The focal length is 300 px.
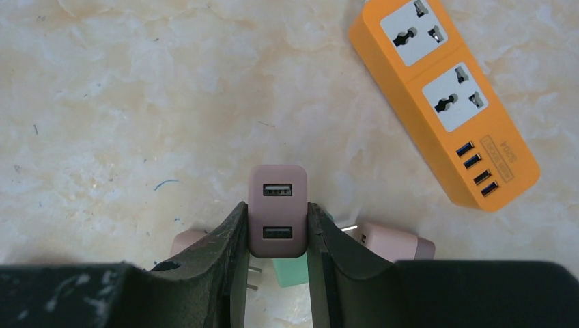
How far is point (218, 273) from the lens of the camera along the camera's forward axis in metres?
0.062

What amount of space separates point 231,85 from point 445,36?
149mm

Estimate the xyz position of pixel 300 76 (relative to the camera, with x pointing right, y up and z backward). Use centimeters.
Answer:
(0.8, 6.8, -22.3)

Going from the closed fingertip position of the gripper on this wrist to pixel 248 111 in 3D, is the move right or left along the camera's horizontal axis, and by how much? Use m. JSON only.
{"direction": "left", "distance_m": 0.027}

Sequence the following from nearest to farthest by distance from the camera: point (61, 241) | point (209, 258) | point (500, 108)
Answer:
point (209, 258) → point (500, 108) → point (61, 241)

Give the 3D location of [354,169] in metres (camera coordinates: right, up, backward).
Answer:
(0.048, -0.002, -0.221)

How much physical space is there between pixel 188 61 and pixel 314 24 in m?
0.099

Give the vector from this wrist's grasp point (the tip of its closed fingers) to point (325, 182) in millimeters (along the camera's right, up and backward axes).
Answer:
(30, 8, -71)

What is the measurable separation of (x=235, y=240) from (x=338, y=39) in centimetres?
18.4

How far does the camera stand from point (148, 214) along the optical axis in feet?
0.709

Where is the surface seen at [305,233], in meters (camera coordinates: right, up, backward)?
(0.007, -0.028, -0.125)

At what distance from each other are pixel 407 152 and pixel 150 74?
0.202m

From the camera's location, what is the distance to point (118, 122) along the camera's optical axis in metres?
0.218

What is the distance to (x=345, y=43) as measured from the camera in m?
0.225

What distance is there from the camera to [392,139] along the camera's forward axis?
8.78 inches

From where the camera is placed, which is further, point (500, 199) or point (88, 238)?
point (88, 238)

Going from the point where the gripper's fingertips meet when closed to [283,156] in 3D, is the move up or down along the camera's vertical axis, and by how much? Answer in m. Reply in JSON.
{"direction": "up", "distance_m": 0.028}

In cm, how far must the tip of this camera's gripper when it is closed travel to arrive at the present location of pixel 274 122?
9.0

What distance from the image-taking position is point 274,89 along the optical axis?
22.2 centimetres

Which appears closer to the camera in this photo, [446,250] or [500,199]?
[500,199]

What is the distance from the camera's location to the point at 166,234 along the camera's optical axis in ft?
0.709

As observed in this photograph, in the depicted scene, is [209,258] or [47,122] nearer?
[209,258]

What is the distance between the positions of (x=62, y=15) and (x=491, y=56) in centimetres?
33.0

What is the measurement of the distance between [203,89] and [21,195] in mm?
154

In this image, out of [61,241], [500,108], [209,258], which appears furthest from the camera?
[61,241]

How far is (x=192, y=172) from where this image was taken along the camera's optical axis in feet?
0.716

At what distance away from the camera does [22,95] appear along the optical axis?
217 mm
